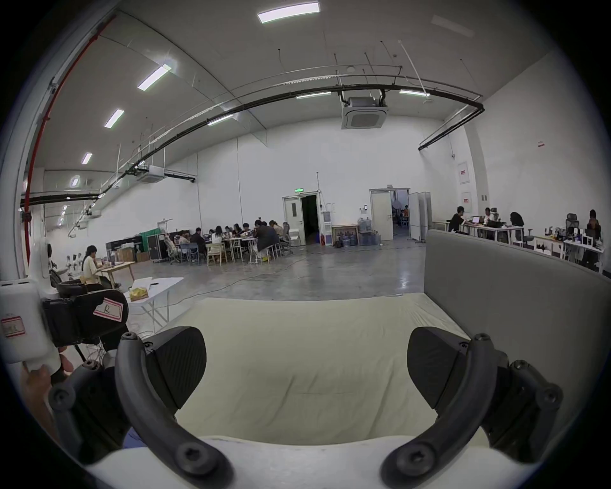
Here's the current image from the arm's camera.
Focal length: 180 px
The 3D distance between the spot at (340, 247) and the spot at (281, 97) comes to 5.137 metres.
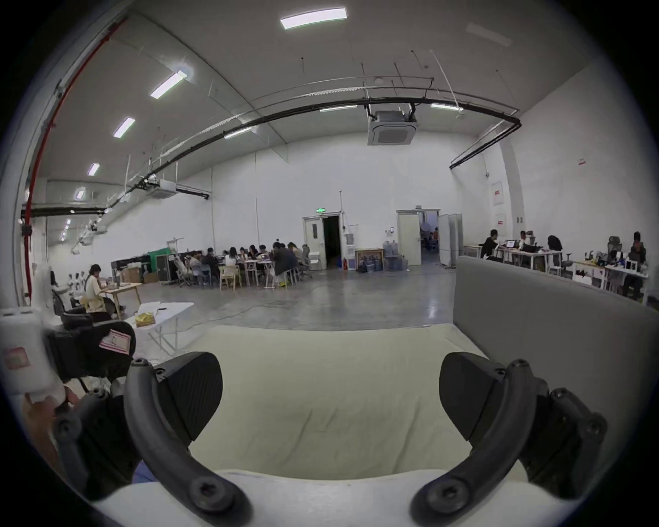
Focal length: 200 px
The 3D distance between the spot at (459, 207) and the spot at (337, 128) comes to 5.628 metres.
